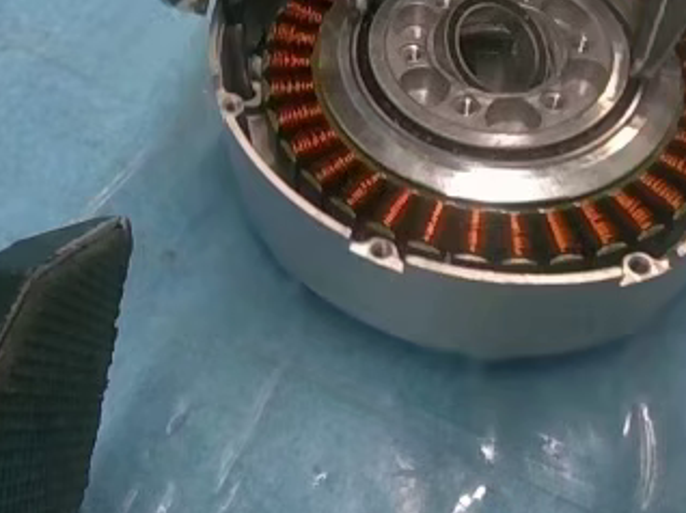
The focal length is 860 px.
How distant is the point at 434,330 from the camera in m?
0.120

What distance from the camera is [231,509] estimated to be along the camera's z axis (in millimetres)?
132

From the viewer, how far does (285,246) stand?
13.1cm

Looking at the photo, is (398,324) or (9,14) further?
(9,14)

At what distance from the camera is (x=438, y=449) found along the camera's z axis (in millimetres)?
136

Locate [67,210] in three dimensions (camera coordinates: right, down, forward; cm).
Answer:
(-5.0, -0.9, 15.5)

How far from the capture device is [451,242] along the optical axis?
0.389ft

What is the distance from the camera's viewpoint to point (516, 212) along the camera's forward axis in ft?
0.406

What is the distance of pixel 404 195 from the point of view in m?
0.124

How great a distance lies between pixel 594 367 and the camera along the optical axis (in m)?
0.143

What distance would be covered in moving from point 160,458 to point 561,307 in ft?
0.217

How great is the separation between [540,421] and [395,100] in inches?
2.20

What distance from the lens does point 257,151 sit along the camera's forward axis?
5.08 inches

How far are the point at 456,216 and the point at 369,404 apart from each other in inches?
1.41

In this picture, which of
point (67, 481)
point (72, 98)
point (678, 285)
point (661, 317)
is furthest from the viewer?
point (72, 98)

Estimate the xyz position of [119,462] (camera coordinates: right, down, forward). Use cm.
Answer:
(-3.5, 3.2, 13.5)

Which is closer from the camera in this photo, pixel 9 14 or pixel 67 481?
pixel 67 481

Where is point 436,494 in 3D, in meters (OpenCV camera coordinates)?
(0.014, 0.036, 0.133)

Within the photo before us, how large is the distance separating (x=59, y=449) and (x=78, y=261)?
0.018m

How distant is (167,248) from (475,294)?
0.063m

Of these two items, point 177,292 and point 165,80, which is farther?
point 165,80

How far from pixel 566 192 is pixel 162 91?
0.278 ft

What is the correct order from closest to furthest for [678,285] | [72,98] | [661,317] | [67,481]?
[67,481], [678,285], [661,317], [72,98]
